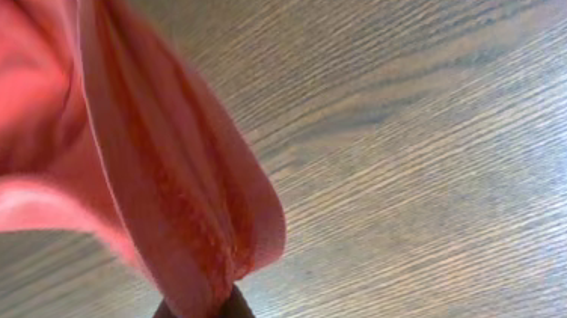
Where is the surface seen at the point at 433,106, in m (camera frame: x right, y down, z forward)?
(0.064, -0.024, 0.226)

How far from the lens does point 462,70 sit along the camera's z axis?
8.61 inches

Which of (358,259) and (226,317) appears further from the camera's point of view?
(358,259)

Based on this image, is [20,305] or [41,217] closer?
[41,217]

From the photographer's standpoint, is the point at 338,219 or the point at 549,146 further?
the point at 338,219

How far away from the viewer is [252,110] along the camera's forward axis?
24.4 centimetres

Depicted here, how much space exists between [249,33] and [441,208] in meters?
0.121

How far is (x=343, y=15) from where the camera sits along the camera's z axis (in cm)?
22.0

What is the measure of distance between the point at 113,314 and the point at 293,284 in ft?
0.415

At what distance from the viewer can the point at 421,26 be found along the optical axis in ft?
0.707

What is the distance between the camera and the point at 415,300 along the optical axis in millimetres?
262

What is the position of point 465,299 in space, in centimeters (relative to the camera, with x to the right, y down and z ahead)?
(8.5, 6.7, 25.6)

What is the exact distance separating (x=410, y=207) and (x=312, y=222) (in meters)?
0.048

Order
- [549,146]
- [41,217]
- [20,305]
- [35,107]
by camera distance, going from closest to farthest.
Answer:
[549,146] → [35,107] → [41,217] → [20,305]

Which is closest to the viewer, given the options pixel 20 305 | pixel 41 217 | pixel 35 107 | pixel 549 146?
pixel 549 146

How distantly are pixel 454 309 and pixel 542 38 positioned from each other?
0.435ft

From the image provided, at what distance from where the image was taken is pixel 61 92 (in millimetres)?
260

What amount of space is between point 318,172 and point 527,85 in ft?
0.313

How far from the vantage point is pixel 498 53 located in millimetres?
214

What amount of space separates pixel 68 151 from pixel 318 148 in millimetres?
143

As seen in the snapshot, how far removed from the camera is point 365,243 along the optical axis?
257 mm

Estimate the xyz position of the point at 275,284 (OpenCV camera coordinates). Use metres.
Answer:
(-0.006, 0.069, 0.277)

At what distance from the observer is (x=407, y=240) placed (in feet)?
0.826
